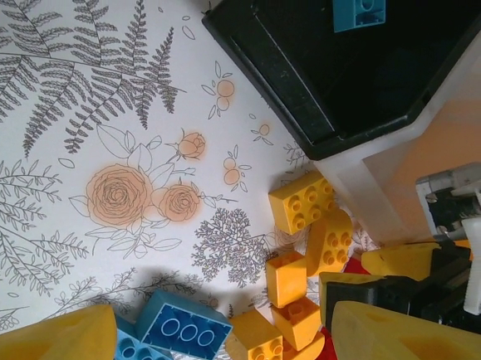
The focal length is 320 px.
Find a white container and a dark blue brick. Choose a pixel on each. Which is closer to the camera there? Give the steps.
White container: pixel (398, 166), depth ~ 31.5 cm
Dark blue brick: pixel (186, 324), depth ~ 22.4 cm
Compare the depths: 22.4 < 31.5
Answer: dark blue brick
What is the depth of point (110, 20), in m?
0.176
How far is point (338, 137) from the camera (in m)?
0.213
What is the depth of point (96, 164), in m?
0.192
